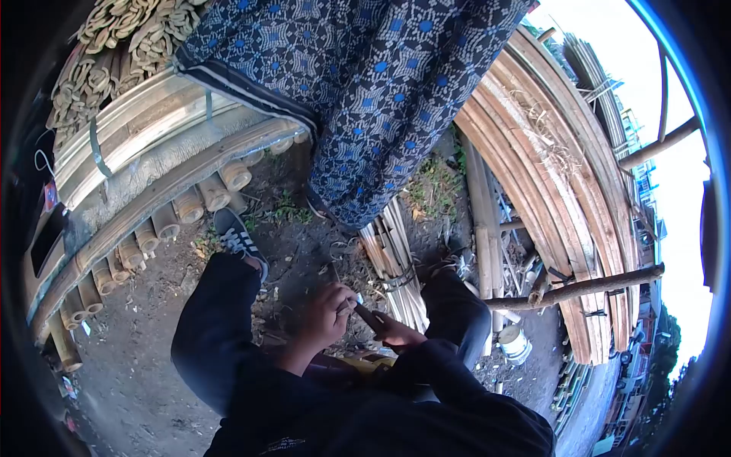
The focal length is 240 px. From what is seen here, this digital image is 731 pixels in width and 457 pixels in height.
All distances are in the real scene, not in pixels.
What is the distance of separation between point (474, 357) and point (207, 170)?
0.690 meters

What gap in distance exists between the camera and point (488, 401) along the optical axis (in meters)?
0.234

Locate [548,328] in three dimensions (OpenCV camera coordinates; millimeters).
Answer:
(1807, 916, 1594)

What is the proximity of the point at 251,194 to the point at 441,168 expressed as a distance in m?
0.858

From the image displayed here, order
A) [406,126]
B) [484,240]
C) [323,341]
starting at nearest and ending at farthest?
1. [406,126]
2. [323,341]
3. [484,240]

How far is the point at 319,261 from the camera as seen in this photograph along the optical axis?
2.762 feet

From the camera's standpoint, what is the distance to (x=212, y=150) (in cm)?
31.5

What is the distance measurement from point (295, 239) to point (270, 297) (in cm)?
22.7

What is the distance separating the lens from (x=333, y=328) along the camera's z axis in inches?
14.48

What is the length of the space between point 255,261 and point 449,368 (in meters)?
0.594

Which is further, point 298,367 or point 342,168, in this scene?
point 342,168

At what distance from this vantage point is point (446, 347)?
46.9 centimetres

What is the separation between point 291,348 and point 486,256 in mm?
1093

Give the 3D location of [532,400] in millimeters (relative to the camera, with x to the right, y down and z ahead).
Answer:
(1689, 1640, 1387)

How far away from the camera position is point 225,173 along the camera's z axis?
31.8cm

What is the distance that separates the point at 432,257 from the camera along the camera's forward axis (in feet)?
3.371

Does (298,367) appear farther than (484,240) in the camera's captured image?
No

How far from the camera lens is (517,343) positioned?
1205mm

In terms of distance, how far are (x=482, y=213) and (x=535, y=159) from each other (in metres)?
0.661

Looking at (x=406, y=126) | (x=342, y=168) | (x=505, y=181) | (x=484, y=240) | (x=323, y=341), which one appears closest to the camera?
(x=406, y=126)

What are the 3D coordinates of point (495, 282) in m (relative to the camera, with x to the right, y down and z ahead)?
(0.741, 0.266, 1.126)

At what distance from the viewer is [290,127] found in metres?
0.392

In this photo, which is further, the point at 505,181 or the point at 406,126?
the point at 505,181
